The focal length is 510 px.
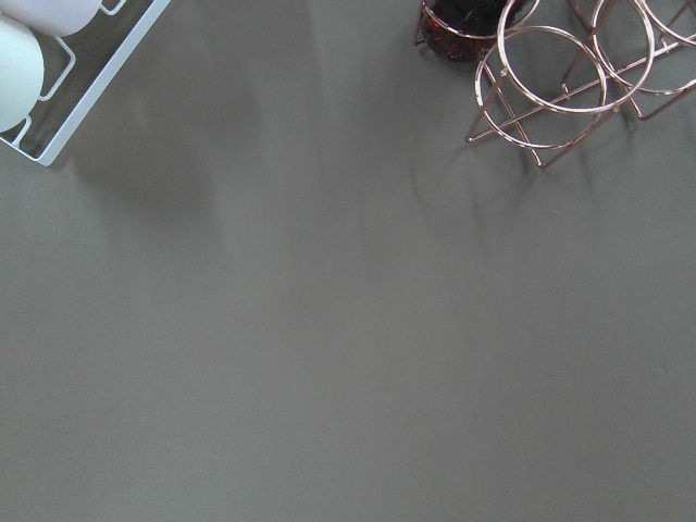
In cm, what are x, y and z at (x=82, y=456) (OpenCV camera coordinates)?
(-19.7, 14.3, 37.4)

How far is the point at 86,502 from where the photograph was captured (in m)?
0.37

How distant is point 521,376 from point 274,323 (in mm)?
188

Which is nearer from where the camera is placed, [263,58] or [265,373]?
[265,373]

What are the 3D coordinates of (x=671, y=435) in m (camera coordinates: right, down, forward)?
(0.236, 0.125, 0.368)

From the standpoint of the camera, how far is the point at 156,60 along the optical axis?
1.344 feet

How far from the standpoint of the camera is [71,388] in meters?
0.38

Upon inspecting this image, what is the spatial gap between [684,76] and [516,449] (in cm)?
32.2

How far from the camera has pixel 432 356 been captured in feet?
1.24

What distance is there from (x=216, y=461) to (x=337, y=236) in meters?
0.19

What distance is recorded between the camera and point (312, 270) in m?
0.39

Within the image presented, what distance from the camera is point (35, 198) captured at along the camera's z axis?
398 mm

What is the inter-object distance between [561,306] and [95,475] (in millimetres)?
369

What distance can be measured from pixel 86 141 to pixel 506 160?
332mm

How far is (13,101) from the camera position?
31.1cm

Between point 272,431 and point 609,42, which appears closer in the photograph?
point 272,431

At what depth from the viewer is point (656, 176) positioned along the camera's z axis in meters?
0.39

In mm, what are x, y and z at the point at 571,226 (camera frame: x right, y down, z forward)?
(171, -28, 387)

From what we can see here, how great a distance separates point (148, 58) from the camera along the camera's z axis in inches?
16.14

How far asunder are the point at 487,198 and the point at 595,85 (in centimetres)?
12.7
